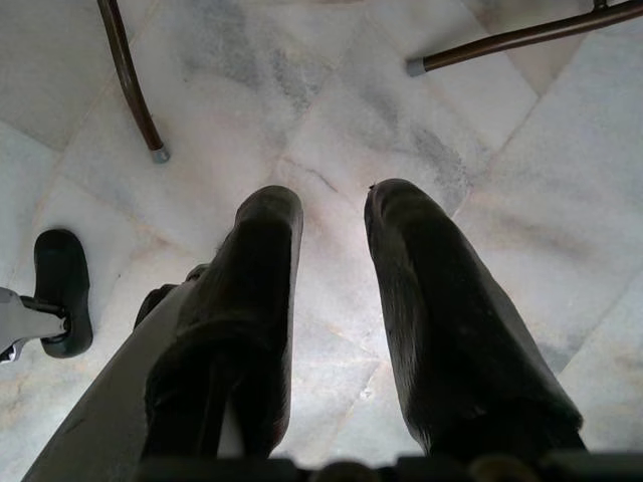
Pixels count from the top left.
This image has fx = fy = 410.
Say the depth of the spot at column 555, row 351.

70.6 cm

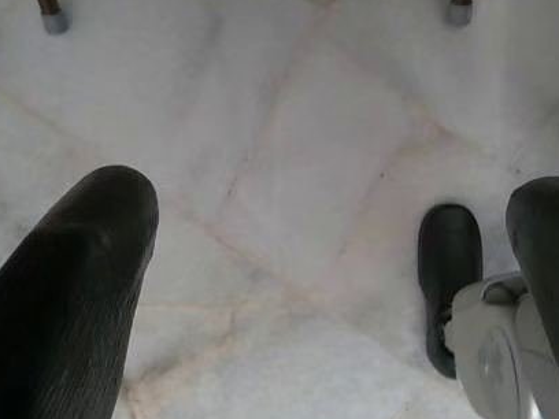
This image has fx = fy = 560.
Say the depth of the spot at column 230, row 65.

63.0 cm

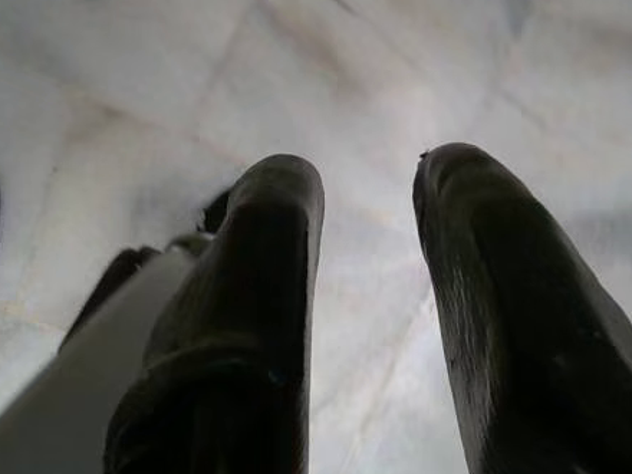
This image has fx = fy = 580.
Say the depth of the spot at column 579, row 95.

65.9 cm

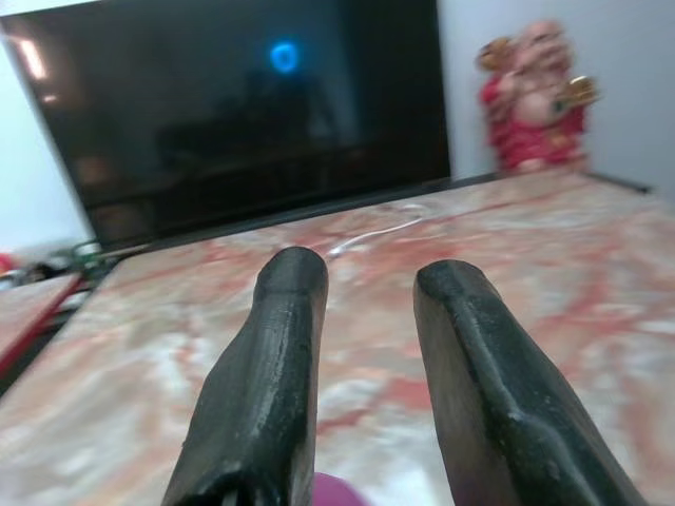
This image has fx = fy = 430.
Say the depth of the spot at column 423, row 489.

27.3 cm

